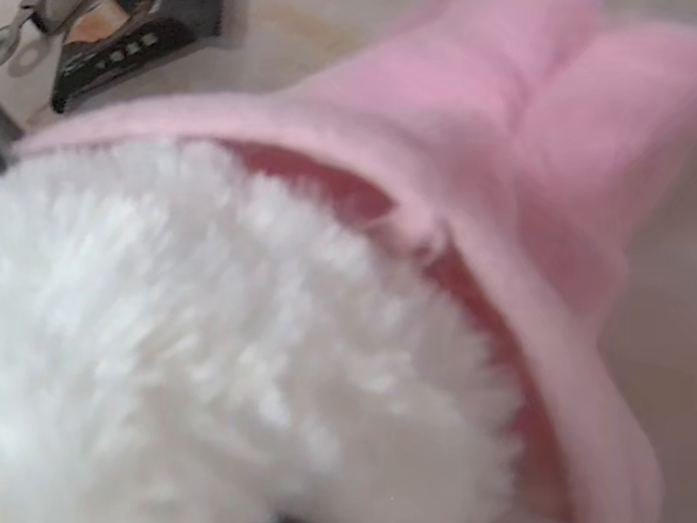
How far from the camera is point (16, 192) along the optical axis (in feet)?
0.246

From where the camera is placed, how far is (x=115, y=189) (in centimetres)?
7.5

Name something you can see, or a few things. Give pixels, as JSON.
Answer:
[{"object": "bear", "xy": [101, 448]}]

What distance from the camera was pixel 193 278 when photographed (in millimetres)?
65

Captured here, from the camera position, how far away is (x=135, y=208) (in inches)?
2.79

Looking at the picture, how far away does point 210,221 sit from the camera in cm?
7.2

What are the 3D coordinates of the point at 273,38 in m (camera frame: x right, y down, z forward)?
(-0.032, -0.084, 0.301)

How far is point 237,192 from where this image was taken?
7.8cm

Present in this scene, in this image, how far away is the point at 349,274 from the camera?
2.98 inches

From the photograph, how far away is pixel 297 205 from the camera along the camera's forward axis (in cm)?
7.9

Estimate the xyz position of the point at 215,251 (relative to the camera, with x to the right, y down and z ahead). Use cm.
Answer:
(-1.3, -0.1, 6.9)
